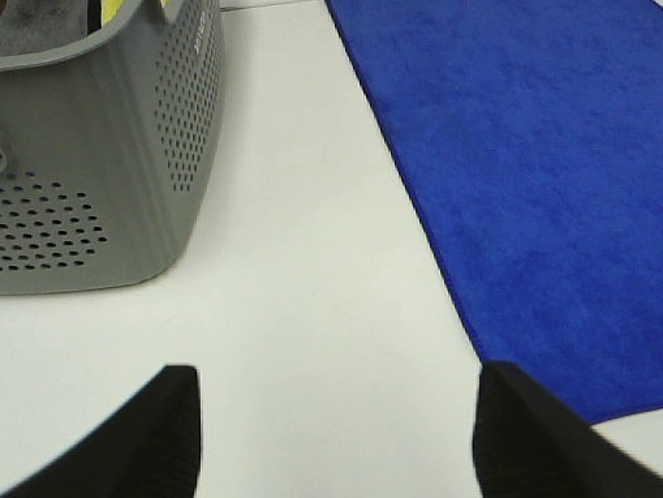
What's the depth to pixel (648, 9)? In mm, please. 648 mm.
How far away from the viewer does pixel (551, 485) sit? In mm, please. 87 mm.
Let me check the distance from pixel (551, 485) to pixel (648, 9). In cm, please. 68.7 cm.
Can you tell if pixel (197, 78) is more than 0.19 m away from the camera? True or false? True.
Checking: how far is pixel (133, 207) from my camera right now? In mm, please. 385 mm.
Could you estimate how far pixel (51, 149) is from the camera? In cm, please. 33.1 cm.
